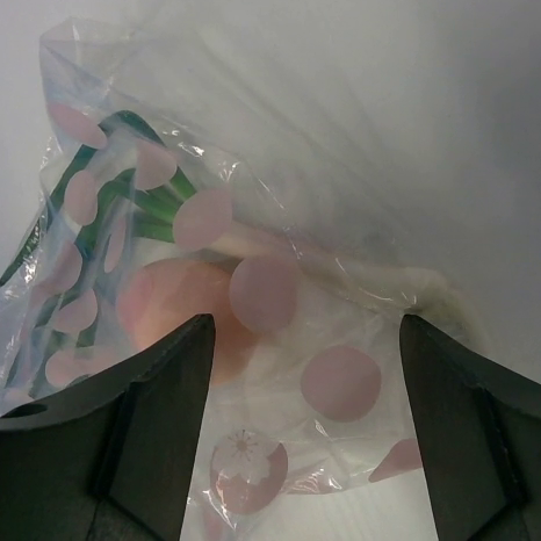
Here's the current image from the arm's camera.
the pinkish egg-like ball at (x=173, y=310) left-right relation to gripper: left
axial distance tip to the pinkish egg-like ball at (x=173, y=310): 1.3 centimetres
